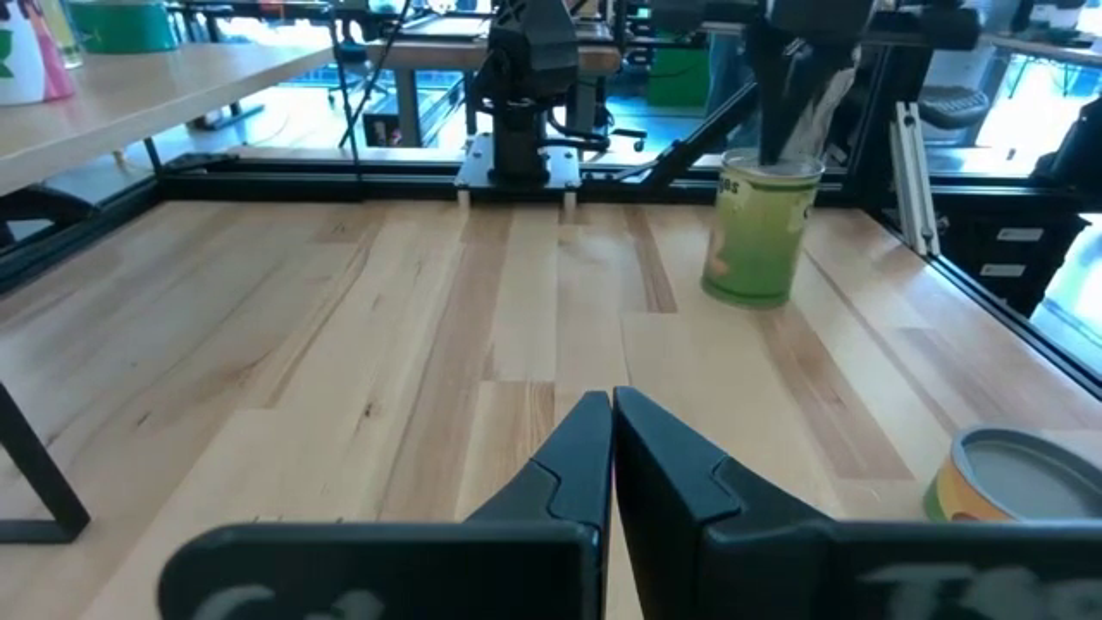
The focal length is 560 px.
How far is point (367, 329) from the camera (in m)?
0.37
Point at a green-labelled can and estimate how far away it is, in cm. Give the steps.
Position in the image: (767, 192)
Opposite edges: (749, 303), (772, 166)
Apparent size = sqrt((772 - 749)**2 + (303 - 166)**2) = 139 px
Actual size ~ 9.8 cm
Distance from the camera = focal length * actual size / apparent size = 560 * 9.8 / 139 = 39.5 cm
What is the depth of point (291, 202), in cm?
56.4
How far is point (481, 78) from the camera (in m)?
0.52
